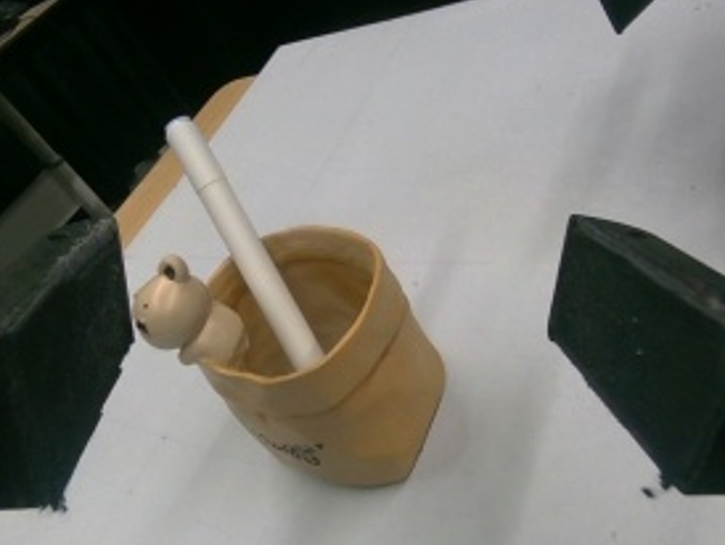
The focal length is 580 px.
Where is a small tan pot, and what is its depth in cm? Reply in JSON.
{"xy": [337, 414], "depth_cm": 18.2}
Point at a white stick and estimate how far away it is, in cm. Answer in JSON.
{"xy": [189, 146], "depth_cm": 21.1}
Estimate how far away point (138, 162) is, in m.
2.15
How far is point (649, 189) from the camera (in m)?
0.26
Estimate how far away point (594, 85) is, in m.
0.32
